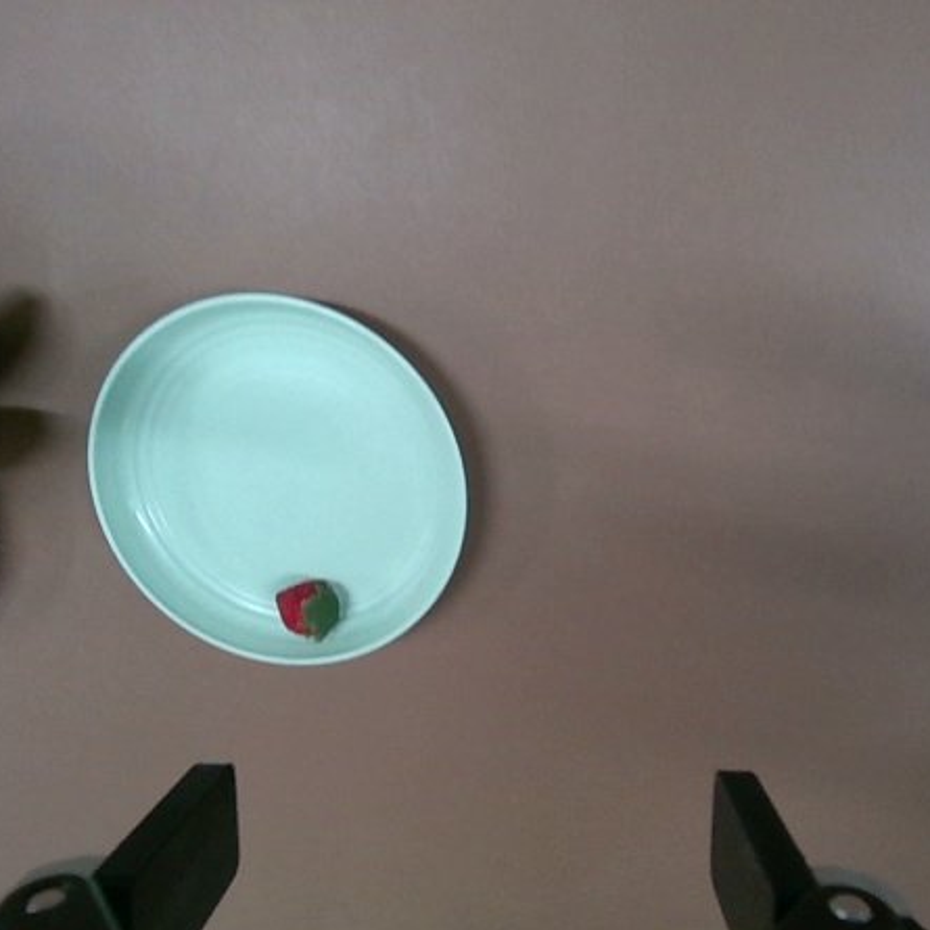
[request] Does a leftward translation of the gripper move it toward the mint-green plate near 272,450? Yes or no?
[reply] Yes
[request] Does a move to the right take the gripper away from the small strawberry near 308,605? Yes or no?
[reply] Yes
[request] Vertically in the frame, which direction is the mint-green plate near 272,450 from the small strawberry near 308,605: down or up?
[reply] Up
